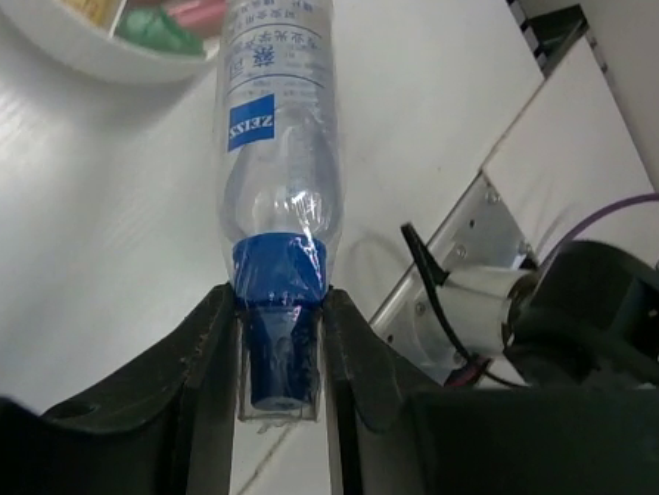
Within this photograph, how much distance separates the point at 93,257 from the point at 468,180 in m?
0.30

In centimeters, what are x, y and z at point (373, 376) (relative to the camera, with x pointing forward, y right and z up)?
(8.8, 0.7, -1.9)

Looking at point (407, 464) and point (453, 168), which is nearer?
point (407, 464)

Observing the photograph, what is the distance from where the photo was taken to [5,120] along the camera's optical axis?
0.28 meters

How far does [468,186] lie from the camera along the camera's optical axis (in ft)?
1.58

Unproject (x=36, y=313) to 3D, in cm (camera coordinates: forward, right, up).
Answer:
(29.5, -15.3, -3.4)

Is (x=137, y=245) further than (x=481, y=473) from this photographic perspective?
Yes

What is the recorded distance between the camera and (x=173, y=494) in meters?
0.07

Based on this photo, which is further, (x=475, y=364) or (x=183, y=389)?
(x=475, y=364)

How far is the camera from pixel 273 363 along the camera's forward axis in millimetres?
127

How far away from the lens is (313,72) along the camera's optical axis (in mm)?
153

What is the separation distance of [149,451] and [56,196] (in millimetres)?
271

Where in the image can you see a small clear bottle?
(274, 95)

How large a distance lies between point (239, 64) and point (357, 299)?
28.2 centimetres

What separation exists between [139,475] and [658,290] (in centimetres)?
34.1

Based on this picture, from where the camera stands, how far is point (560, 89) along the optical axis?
1.770 ft

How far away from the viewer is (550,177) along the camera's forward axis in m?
0.54

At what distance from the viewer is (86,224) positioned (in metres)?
0.31
